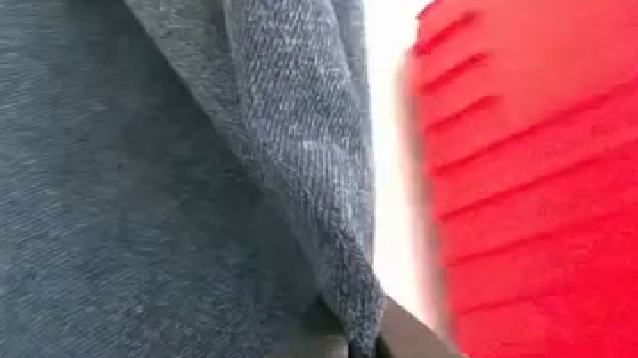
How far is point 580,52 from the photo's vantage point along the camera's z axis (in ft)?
1.059

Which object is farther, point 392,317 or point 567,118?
point 567,118

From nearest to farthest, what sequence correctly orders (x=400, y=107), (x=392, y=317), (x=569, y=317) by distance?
1. (x=392, y=317)
2. (x=569, y=317)
3. (x=400, y=107)

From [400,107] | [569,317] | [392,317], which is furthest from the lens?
[400,107]

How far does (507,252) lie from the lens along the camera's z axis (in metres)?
0.338

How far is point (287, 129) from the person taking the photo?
10.1cm

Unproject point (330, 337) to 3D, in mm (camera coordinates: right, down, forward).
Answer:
(2, 23, 82)

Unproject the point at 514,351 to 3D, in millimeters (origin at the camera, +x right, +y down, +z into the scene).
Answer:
(110, 98, 325)

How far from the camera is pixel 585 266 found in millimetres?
301

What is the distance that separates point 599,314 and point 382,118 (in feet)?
0.601

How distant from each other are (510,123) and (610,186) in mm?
72

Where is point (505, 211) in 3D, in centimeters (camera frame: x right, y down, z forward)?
(10.9, 1.9, 34.3)

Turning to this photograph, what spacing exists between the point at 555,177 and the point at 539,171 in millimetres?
10

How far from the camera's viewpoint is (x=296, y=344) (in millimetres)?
79

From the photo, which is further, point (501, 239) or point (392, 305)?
point (501, 239)

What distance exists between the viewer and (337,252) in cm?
9.4

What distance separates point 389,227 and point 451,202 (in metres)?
0.044

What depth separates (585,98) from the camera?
0.316m

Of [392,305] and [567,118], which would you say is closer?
[392,305]

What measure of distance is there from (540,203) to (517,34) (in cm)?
10.4

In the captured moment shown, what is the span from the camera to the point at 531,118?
0.339m

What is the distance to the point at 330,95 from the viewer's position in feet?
0.338
